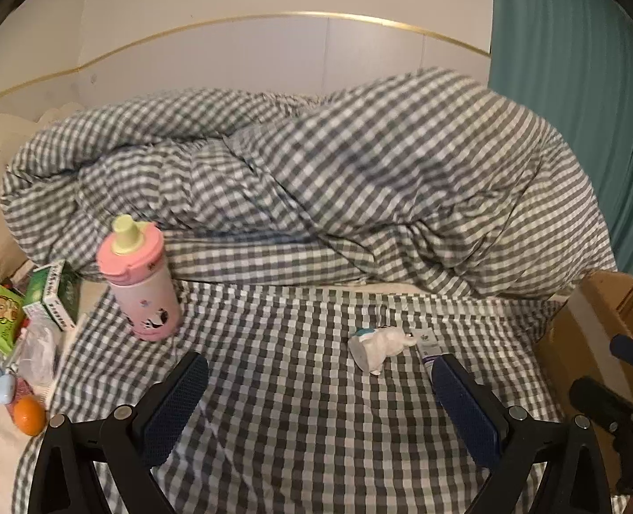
Q1. Report the depth value at the crumpled white tissue at x=381, y=344. Answer in cm. Format: JSON
A1. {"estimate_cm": 26.8}

Q2. Is the pink sippy bottle at x=142, y=280 or is point x=504, y=283 the farther one from the camera? Format: JSON
A2. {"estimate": "point x=504, y=283"}

Q3. Point x=397, y=291 or the bunched checked duvet at x=330, y=183, farther from camera? Format: JSON
A3. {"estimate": "point x=397, y=291"}

Q4. How much distance separates the camera from the white cream tube at x=427, y=346, in cm? Format: JSON
A4. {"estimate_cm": 30.6}

Q5. closest to cam between point x=240, y=82 and point x=387, y=492? Format: JSON
A5. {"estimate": "point x=387, y=492"}

Q6. Checking: how far is point x=512, y=371 from my camera right now, in cm? Format: JSON
A6. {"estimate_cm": 26.9}

Q7. Please report the distance between the lens and point x=449, y=77. Answer in cm. Format: JSON
A7. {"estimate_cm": 28.1}

